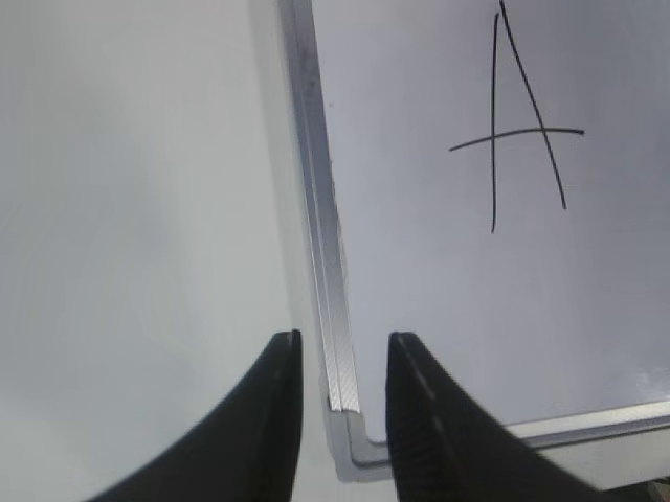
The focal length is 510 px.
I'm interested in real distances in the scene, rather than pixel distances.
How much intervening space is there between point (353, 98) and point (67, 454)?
0.296 metres

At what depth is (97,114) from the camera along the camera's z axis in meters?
0.317

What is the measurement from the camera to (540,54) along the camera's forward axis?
34.3cm

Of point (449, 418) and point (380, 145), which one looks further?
point (380, 145)

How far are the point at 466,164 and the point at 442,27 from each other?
3.51 inches

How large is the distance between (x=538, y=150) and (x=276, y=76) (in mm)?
182

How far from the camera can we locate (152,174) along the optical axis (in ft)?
1.066

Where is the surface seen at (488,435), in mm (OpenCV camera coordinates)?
(23, 30, 77)

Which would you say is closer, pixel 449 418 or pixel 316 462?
pixel 449 418

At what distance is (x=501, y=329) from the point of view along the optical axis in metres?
0.362

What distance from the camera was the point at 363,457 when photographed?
35.8 centimetres

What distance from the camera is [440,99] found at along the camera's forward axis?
0.339 m

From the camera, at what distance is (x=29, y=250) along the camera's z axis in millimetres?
321

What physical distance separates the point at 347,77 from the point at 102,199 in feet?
0.564

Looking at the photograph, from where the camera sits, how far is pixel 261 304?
34.2cm

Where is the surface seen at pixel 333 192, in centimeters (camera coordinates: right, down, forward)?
(-0.1, -2.7, 33.8)

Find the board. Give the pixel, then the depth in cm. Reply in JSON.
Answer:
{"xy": [419, 261], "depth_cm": 35.0}
